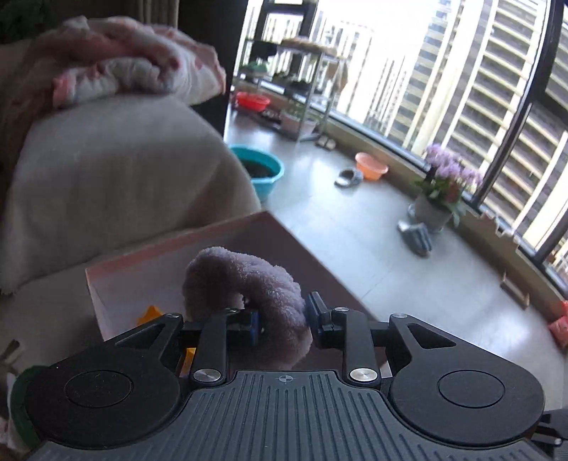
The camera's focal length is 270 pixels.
**Question:** Compute the depth of point (395, 82) in camera coordinates.
**Answer:** Approx. 1.77 m

**Question:** How far apart, point to point, are the open pink box at (178, 245) and the potted flower at (440, 199)?
**Answer:** Approx. 1.57 m

**Question:** Give the 3D distance separating point (71, 275) and point (461, 134).
**Answer:** Approx. 2.21 m

**Question:** What's the as-the-crow-flies distance from point (75, 210) to point (395, 82)?
**Answer:** Approx. 2.27 m

**Question:** Tell me how far into the scene the potted flower at (440, 199) sits, measured from the camera.
**Answer:** Approx. 1.39 m

